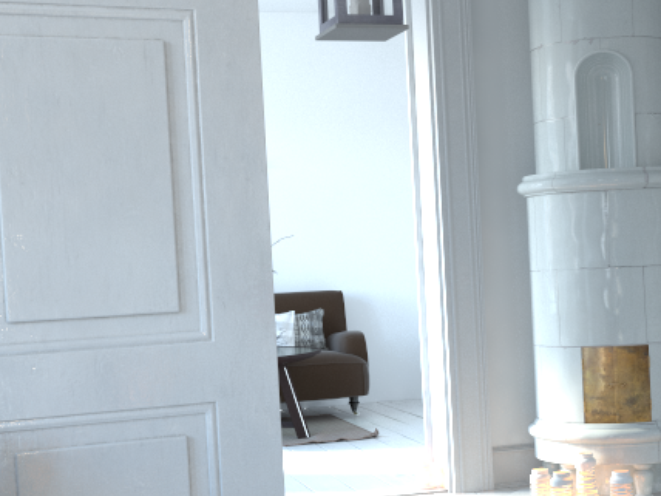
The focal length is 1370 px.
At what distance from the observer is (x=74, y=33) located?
97.8 inches

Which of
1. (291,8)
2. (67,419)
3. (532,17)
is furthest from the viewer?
(291,8)

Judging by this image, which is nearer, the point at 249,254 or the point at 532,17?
the point at 249,254

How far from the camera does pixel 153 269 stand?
2.51m

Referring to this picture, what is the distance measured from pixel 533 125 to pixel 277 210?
4.18 metres

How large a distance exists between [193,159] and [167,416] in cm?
47

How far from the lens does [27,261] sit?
2432 mm

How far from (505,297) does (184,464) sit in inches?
142

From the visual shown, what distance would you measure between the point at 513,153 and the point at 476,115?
24 cm

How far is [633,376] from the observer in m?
5.43

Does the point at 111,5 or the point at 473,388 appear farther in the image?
the point at 473,388

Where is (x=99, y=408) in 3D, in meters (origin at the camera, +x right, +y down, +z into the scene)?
(-0.41, 0.29, 2.47)

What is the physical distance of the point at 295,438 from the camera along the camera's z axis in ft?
26.5

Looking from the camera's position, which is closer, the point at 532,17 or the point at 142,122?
the point at 142,122

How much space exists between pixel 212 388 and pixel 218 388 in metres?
0.01

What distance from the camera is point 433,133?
590cm

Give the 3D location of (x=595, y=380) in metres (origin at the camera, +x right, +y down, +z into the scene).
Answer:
(1.07, 0.54, 5.47)

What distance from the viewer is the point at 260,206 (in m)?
2.59

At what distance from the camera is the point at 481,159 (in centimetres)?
596

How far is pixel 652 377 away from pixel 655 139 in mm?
972

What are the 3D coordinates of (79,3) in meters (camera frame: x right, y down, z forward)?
(-0.44, -0.43, 2.48)

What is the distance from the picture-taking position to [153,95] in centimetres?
252

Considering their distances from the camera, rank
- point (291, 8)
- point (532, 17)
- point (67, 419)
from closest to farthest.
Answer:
point (67, 419) < point (532, 17) < point (291, 8)
